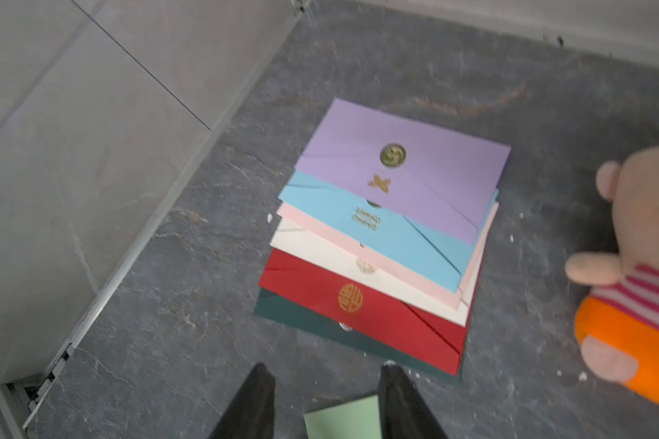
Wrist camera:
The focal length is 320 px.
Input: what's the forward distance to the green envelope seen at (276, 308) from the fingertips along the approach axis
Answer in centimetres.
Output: 20.0 cm
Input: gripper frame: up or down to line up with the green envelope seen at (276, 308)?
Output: down
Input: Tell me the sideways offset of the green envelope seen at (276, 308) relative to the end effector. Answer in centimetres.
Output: 6.2 cm to the left
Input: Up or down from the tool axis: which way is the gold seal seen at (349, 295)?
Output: down
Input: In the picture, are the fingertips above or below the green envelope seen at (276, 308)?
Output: below
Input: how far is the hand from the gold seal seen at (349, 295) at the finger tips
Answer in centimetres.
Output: 24.1 cm
